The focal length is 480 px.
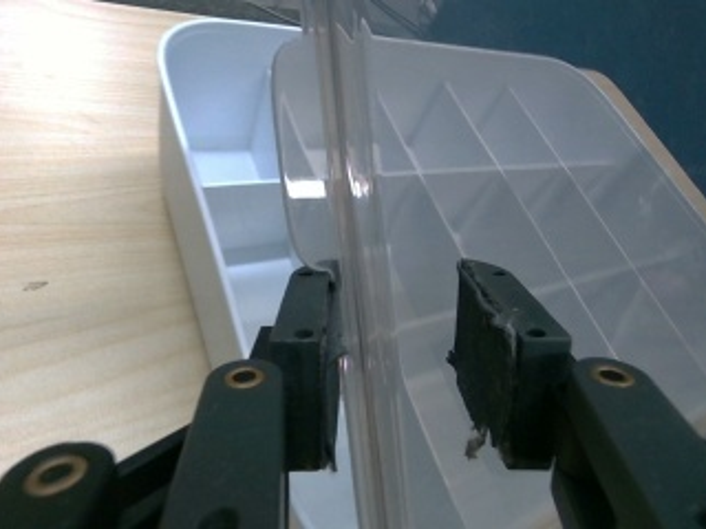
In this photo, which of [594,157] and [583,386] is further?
[594,157]

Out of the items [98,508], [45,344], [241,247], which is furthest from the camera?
[241,247]

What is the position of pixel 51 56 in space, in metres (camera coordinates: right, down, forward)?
(-0.170, -0.118, 0.270)

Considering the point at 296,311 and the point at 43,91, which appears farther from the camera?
the point at 43,91

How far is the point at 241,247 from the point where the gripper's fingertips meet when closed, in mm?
140

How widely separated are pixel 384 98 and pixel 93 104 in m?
0.161

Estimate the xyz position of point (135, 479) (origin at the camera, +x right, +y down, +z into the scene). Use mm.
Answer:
(-29, 28, 63)

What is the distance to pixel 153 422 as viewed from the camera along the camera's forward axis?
0.199 metres

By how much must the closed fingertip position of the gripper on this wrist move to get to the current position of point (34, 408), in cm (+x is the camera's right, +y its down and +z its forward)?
(-13.4, 4.8, 7.2)

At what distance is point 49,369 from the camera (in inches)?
7.64

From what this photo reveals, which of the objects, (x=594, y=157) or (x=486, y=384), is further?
(x=594, y=157)

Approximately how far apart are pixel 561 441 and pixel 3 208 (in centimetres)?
24.6

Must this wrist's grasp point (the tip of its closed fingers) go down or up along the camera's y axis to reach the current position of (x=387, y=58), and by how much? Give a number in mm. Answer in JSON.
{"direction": "up", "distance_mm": 118}

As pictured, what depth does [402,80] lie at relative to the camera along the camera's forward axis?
257 millimetres

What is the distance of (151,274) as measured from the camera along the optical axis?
0.757 ft

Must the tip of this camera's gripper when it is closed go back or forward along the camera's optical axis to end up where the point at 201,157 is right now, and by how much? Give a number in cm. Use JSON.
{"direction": "forward", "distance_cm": 15.6}

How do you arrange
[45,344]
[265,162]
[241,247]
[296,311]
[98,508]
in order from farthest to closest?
[265,162] → [241,247] → [45,344] → [296,311] → [98,508]

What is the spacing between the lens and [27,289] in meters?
0.206

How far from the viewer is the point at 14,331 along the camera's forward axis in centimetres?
19.6

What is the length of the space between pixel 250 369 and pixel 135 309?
0.170 meters

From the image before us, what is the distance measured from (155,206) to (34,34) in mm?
130

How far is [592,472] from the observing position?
66 mm

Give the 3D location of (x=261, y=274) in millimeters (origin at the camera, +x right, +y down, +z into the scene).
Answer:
(-48, 5, 252)

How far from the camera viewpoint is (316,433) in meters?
0.077

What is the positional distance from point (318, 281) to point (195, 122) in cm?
18.9

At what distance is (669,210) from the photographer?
29.0cm

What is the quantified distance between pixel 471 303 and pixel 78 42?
29.9 cm
